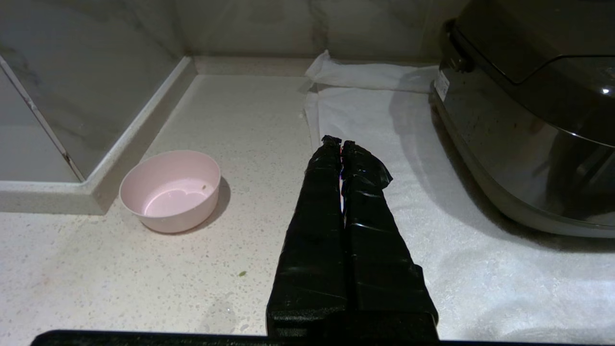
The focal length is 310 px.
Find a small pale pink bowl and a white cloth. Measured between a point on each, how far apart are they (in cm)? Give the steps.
Small pale pink bowl: at (169, 185), depth ≈ 42.2 cm
White cloth: at (520, 280), depth ≈ 33.3 cm
Gap across the image ≈ 42.6 cm
Depth gap = 42.2 − 33.3 = 8.9 cm
Straight-line distance = √(gap across the image² + depth gap²) = √(42.6² + 8.9²) = 43.5 cm
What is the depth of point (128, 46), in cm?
44.7
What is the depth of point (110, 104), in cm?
41.2
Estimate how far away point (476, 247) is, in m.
0.36
